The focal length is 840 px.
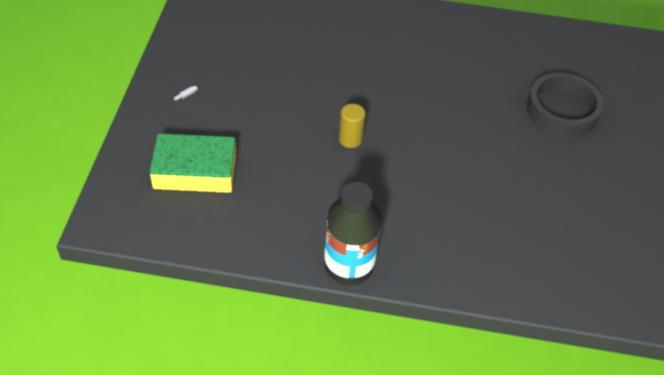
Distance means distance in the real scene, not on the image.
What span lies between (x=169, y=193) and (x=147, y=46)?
0.256 m

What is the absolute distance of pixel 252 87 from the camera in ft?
3.583

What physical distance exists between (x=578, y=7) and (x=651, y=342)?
150.0 centimetres

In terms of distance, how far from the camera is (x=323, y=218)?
0.966 metres

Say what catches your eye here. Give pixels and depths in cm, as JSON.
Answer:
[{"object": "sponge", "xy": [193, 163], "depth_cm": 96.6}, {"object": "cylinder", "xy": [351, 125], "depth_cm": 100.2}, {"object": "bottle", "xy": [352, 235], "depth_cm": 84.3}]

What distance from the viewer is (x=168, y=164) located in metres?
0.963

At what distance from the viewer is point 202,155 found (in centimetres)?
97.4

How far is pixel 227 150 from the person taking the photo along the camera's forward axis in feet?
3.216

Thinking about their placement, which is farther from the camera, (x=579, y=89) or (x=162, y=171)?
(x=579, y=89)

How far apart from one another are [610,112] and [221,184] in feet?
1.680

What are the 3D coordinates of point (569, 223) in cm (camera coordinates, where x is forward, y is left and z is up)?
(97.9, -27.5, -4.2)

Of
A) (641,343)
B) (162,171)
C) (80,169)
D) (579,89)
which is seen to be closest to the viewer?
(641,343)

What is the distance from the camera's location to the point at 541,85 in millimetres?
1093

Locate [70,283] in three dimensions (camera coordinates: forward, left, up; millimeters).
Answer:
(1616, 501, -184)

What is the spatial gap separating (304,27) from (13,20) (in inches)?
46.84

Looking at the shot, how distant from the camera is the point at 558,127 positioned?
1053mm

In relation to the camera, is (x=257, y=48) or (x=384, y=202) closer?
(x=384, y=202)

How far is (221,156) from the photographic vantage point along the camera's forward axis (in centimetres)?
97.4
